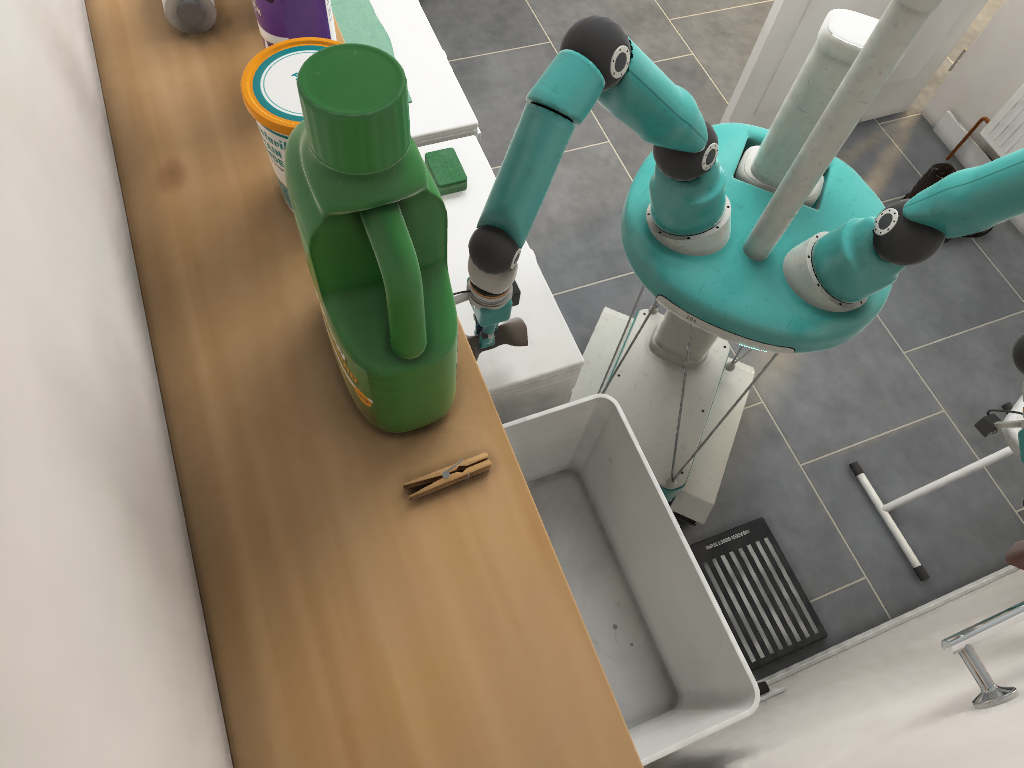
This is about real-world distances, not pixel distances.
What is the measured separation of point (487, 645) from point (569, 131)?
666mm

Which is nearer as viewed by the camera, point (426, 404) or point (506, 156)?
point (426, 404)

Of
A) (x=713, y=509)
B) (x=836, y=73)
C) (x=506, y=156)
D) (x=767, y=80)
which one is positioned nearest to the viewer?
(x=506, y=156)

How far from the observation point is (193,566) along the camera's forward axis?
52.2 cm

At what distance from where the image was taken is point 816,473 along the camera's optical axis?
2.17 meters

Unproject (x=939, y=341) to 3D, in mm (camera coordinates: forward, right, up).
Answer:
(2437, 1489, 148)

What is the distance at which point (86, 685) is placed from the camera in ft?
0.99

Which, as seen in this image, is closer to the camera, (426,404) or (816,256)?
(426,404)

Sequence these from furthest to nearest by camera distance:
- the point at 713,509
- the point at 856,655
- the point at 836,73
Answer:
the point at 713,509 > the point at 856,655 > the point at 836,73

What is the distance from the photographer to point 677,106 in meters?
1.05

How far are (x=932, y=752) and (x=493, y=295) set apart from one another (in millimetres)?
746

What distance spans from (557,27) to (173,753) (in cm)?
318.3

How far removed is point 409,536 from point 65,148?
39.2 cm

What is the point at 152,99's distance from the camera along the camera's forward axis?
2.387 ft

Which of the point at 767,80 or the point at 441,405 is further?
the point at 767,80

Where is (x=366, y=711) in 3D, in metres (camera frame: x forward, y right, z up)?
(0.488, -0.101, -0.228)

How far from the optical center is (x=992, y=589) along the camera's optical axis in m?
1.79

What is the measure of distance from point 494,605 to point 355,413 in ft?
0.64

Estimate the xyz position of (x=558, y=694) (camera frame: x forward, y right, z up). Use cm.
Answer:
(50.4, 3.3, -22.3)

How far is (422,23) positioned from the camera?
1680 millimetres

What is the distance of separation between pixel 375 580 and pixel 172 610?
14.1 cm

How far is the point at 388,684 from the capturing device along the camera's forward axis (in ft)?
1.63

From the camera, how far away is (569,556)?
143.1cm
